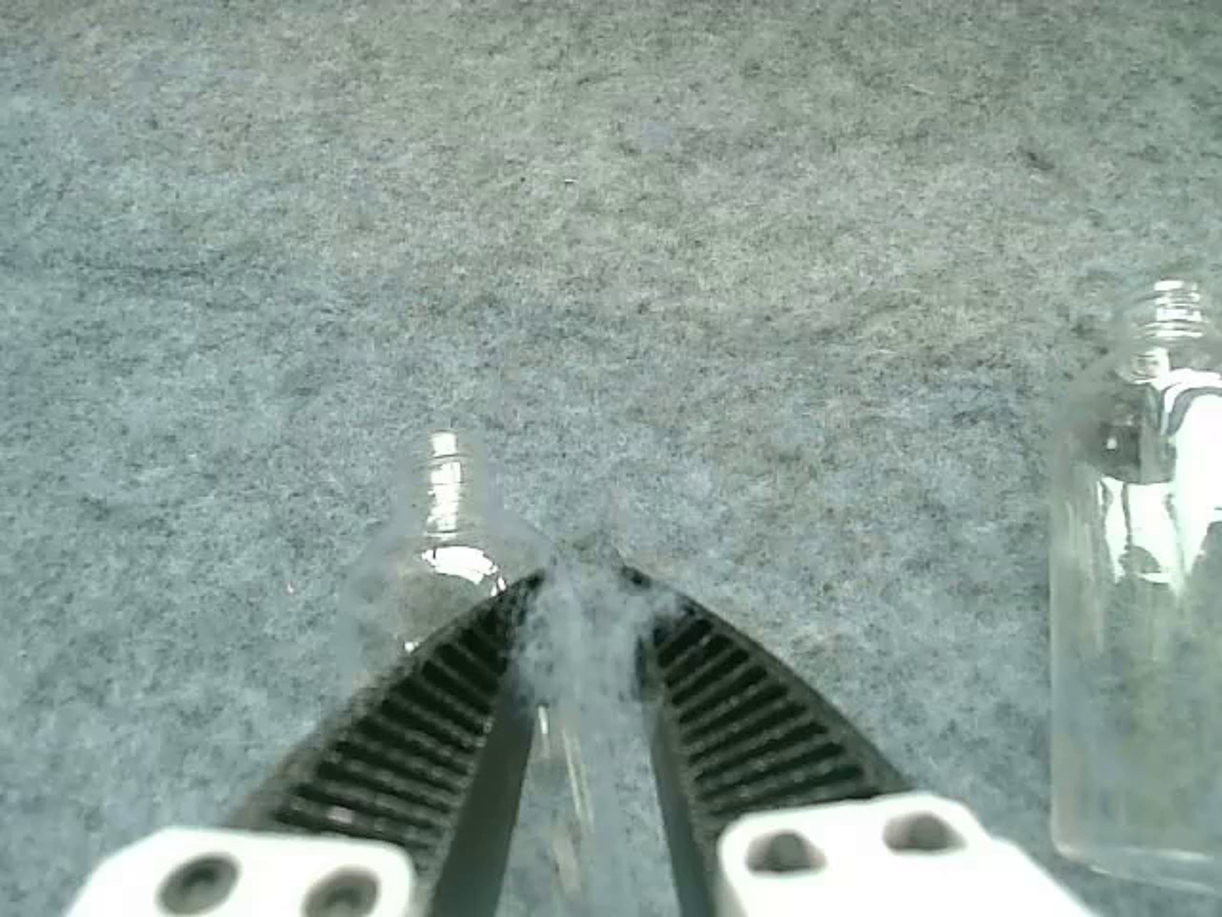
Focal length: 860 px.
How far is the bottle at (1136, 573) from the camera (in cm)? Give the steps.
Real size ≈ 12.4 cm
Endpoints: (1136, 302), (1136, 877)
Apparent size = 877 − 302 = 575 px
Distance = focal length × real size / apparent size = 860 × 12.4 / 575 = 18.5 cm
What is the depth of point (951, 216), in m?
0.21
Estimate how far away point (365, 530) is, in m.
0.18
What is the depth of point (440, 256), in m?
0.21
